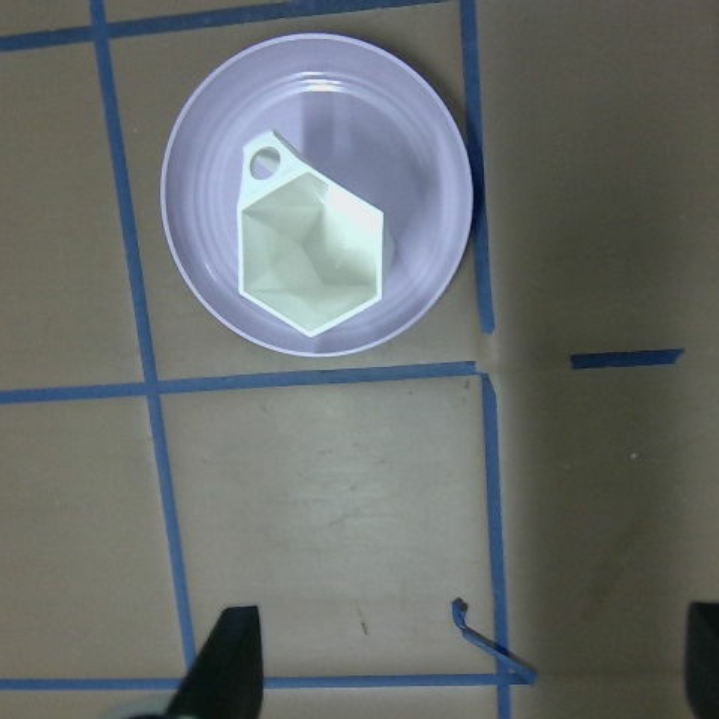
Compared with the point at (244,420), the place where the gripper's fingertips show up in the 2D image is lower.
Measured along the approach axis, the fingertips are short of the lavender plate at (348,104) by 30 centimetres.
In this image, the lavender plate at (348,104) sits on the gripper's left.
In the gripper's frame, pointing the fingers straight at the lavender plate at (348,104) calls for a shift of 6 centimetres to the left and 19 centimetres up.
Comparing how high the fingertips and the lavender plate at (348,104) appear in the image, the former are lower.
